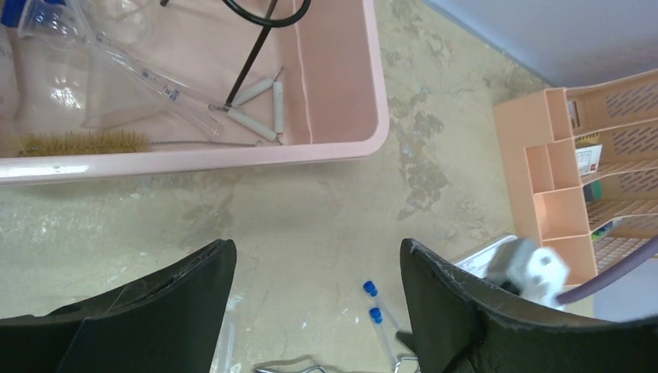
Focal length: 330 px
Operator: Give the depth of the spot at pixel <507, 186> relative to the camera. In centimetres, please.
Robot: 58.4 centimetres
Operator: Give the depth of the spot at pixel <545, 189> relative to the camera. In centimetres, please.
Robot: 55.3 centimetres
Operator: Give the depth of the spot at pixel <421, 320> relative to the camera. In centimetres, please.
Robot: 11.2 centimetres
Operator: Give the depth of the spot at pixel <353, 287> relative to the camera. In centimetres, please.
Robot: 41.0 centimetres
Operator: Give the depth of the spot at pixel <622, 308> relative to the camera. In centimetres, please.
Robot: 69.3 centimetres
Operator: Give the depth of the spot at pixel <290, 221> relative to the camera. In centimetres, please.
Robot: 37.4 centimetres
